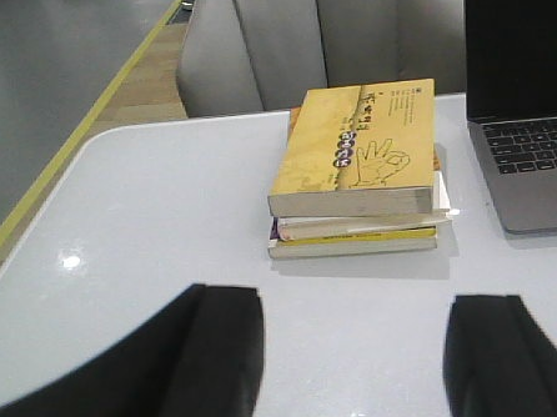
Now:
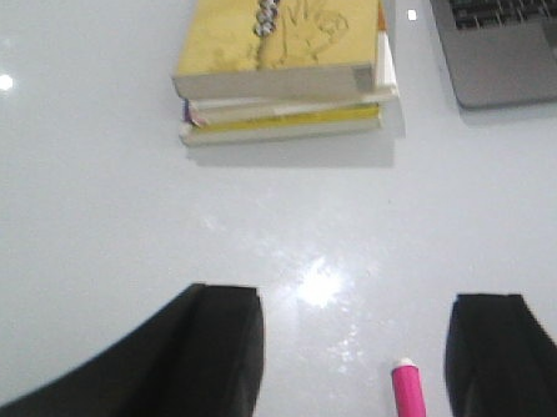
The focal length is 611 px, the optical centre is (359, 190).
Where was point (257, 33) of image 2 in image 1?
[336, 165]
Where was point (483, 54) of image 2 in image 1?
[524, 191]
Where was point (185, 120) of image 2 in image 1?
[273, 236]
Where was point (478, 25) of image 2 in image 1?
[518, 170]
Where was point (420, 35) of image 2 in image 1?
[468, 179]
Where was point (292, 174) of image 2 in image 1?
[360, 281]
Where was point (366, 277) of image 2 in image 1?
[427, 366]
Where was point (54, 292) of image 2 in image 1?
hidden
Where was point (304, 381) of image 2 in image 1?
out of view
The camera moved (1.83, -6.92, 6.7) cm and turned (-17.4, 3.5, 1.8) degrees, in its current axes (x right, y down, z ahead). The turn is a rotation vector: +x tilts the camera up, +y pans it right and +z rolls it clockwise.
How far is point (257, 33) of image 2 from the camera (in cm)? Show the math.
Same point in image 1: (336, 165)
Lens distortion: small
With the camera's turn undone = (336, 165) rotated by (17.4, -3.5, -1.8) degrees = (292, -28)
Disparity in y = -28 - 33 = -61 px
Pixels from centre = -28 - 190 = -218 px
Depth = (focal length * move down - pixels from centre * move ahead) / disparity = (611 * (-6.92) - (-218) * 6.7) / (-61) = (-4228.12 - (-1460.6)) / (-61) = -2767.52 / (-61) = 45.4 cm
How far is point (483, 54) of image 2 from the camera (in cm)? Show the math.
Same point in image 1: (524, 191)
Lens distortion: small
With the camera's turn undone = (524, 191) rotated by (17.4, -3.5, -1.8) degrees = (488, -4)
Disparity in y = -4 - 54 = -58 px
Pixels from centre = -4 - 190 = -194 px
Depth = (focal length * move down - pixels from centre * move ahead) / disparity = (611 * (-6.92) - (-194) * 6.7) / (-58) = (-4228.12 - (-1299.8)) / (-58) = -2928.32 / (-58) = 50.5 cm
